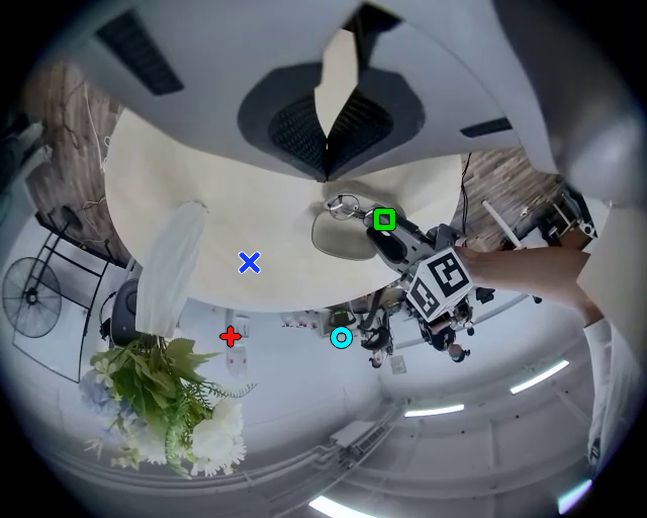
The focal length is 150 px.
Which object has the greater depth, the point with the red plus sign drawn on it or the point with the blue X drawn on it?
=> Between the point with the red plus sign drawn on it and the point with the blue X drawn on it, the greater distance from the camera belongs to the point with the red plus sign drawn on it.
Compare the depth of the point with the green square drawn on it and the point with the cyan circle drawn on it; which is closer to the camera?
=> Out of the point with the green square drawn on it and the point with the cyan circle drawn on it, closest to the camera is the point with the green square drawn on it.
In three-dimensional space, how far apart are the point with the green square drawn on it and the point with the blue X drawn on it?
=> The point with the green square drawn on it and the point with the blue X drawn on it sit about 0.34 meters from each other.
